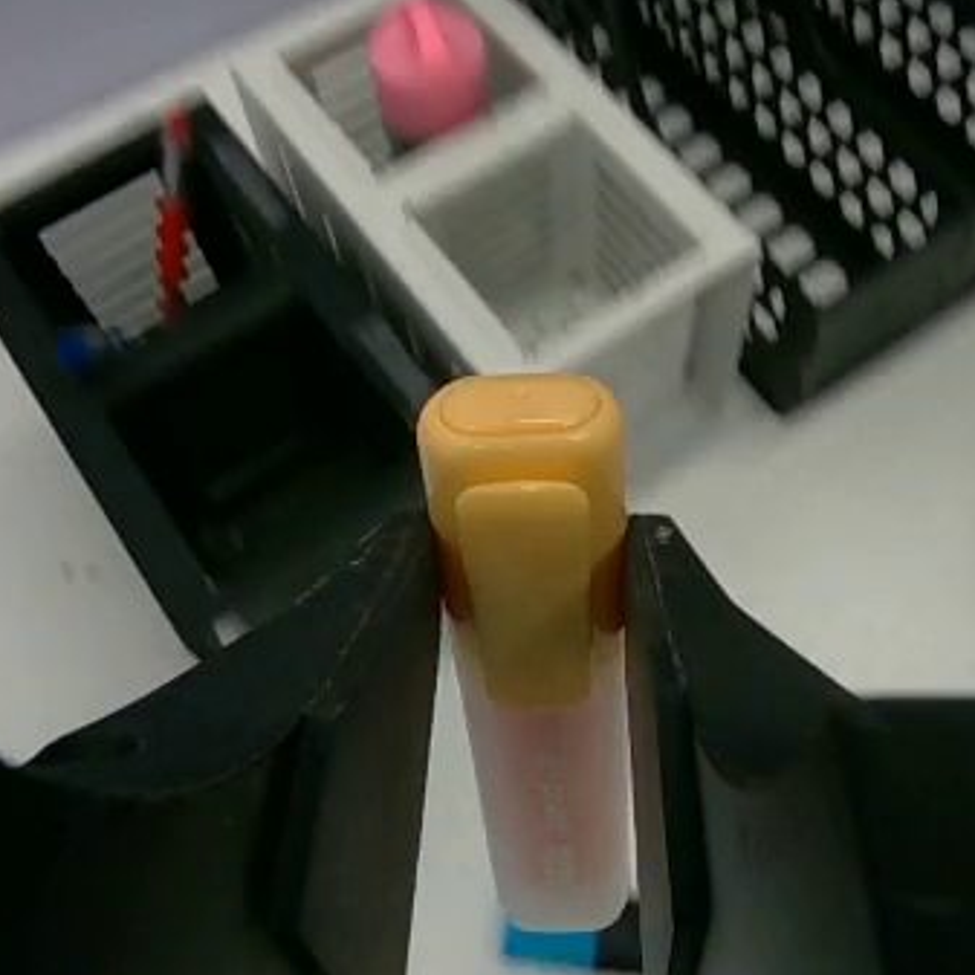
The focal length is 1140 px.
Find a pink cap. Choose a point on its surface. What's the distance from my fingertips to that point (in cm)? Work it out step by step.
Where the fingertips would meet: pixel (530, 539), depth: about 14.9 cm
Pink cap: pixel (429, 53), depth: about 38.9 cm
Ahead = object depth - fingertip depth = 38.9 - 14.9 = 24.0 cm
Right of the fingertips: about -4.4 cm
Down from the fingertips: about -14.1 cm
Distance = sqrt(ahead^2 + right^2 + down^2) = sqrt(24.0^2 + (-4.4)^2 + (-14.1)^2) = 28.2 cm
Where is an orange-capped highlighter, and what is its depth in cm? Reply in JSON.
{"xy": [519, 449], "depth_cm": 13.4}
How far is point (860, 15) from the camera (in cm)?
59.1
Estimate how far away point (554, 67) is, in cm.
41.4
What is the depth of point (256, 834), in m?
0.062
